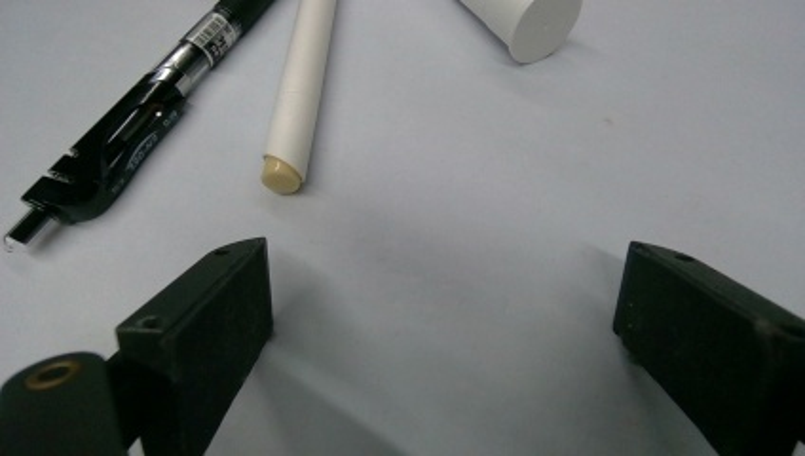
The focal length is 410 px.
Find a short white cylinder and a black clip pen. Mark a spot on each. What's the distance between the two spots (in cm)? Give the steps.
Short white cylinder: at (523, 19), depth ≈ 12.6 cm
Black clip pen: at (133, 122), depth ≈ 11.9 cm
Difference across the image ≈ 12.0 cm
Depth difference = 12.6 - 11.9 = 0.7 cm
Straight-line distance = √(difference across the image² + depth difference²) = √(12.0² + 0.7²) = 12.0 cm
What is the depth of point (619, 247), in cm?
11.0
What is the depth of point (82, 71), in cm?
14.2
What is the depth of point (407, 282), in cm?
10.6
